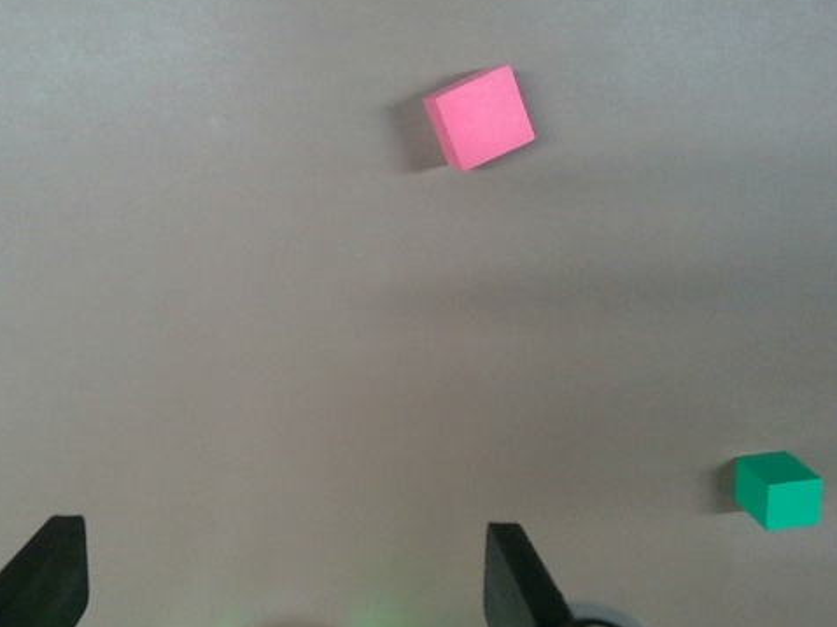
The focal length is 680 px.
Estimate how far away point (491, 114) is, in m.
0.50
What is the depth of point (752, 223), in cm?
58.9
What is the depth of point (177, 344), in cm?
61.4
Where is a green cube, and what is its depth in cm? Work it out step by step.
Position in the image: (776, 487)
Opposite edges: (779, 452), (779, 529)
Size in pixels = 529 − 452 = 77 px
True size ≈ 7.2 cm
Distance = focal length × true size ÷ size in pixels = 680 × 7.2 ÷ 77 = 63.6 cm
